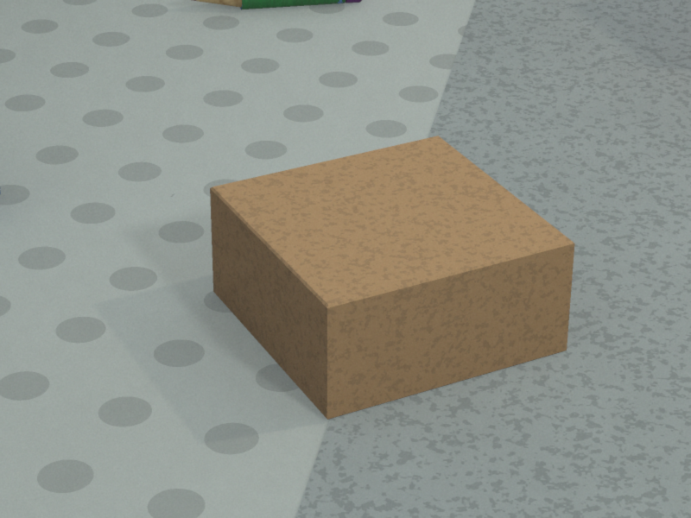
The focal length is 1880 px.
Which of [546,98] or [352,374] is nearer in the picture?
[352,374]

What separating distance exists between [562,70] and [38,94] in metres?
0.26

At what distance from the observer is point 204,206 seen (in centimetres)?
82.1

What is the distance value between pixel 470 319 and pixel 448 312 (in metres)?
0.01

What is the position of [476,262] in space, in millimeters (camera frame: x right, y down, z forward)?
(47, 1, 681)

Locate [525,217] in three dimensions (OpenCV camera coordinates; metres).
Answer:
(0.068, -0.016, 0.711)

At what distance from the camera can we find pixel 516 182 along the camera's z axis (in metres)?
0.84

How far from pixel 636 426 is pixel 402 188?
13.2cm

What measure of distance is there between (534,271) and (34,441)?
0.19 m

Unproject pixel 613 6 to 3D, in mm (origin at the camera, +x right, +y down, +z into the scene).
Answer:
(146, -138, 1024)

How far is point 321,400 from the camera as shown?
67.8cm

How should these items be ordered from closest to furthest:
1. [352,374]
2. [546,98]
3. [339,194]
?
1. [352,374]
2. [339,194]
3. [546,98]

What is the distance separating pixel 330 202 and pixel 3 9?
0.36 metres

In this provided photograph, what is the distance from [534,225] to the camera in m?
0.71

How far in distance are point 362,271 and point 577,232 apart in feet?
0.52

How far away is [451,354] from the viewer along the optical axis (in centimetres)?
69.2

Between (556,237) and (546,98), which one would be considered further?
(546,98)

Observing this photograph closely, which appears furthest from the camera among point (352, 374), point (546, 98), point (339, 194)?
point (546, 98)

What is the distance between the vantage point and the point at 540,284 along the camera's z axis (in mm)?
697

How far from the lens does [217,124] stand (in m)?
0.89

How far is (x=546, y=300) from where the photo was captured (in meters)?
0.70

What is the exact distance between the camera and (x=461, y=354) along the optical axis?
0.69 metres
